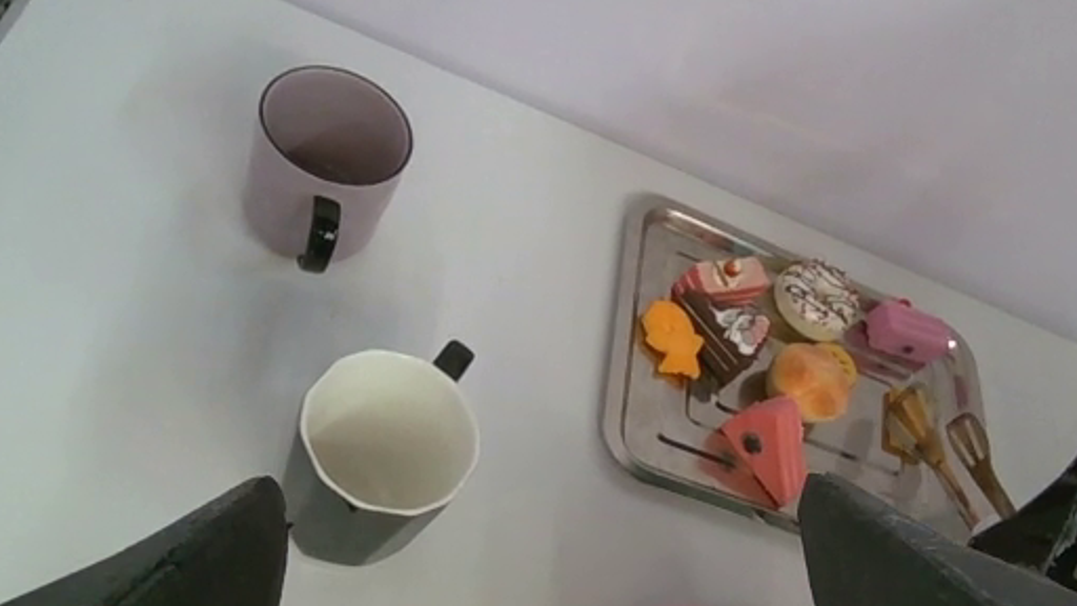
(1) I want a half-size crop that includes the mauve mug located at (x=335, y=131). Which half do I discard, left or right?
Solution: right
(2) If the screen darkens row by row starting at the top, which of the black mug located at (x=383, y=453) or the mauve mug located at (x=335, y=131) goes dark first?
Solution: the mauve mug
